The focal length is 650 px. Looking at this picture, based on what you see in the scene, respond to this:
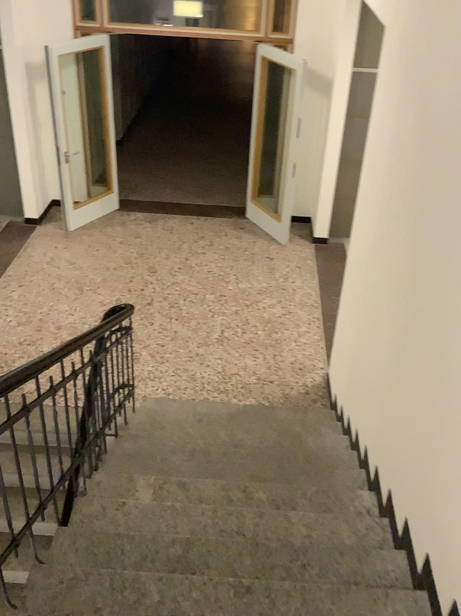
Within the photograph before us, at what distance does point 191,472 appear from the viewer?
375 centimetres

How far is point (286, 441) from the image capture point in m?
4.34

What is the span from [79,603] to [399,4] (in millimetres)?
3306

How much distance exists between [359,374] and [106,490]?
5.66 feet

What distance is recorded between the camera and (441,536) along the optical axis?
2422 millimetres

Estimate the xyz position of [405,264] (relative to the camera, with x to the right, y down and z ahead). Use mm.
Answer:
(858, -214, 3187)

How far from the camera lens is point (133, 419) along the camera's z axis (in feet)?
15.1

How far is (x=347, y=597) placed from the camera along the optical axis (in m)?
2.49

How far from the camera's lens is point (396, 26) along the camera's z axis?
361 centimetres

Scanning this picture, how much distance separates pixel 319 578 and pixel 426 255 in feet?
4.63

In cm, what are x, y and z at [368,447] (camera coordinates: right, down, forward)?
(79, 80, 375)

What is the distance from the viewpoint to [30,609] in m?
2.37

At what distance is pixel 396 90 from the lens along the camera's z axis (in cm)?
361

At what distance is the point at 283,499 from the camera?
11.2ft

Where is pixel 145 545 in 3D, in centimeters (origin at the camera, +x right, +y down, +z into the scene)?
(-37, 102, 286)
